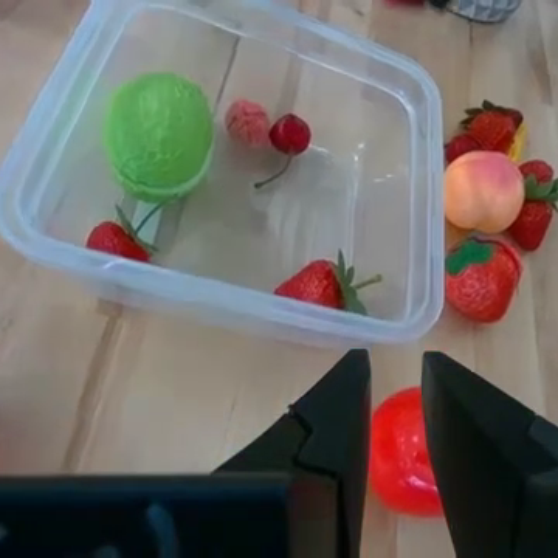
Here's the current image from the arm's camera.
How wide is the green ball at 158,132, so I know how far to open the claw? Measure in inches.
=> 2.0 inches
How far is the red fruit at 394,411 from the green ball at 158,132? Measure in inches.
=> 6.3 inches
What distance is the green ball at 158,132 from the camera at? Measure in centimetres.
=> 22.0 centimetres
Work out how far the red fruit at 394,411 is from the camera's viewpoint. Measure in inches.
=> 8.5 inches
